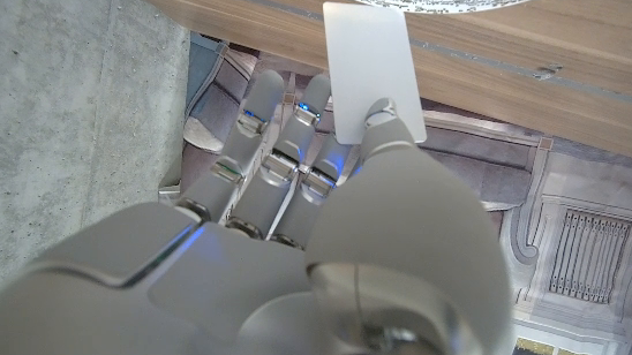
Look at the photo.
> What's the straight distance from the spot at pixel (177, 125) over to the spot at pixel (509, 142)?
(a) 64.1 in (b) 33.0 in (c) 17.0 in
(b)
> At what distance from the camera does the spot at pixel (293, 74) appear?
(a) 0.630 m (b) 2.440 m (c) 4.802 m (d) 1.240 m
(a)
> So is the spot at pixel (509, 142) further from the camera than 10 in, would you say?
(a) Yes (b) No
(a)
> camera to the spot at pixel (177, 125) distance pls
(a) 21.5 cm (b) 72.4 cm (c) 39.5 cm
(b)
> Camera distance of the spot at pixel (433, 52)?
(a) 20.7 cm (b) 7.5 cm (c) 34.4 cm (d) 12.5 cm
(c)
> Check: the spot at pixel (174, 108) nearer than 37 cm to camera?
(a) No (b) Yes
(a)
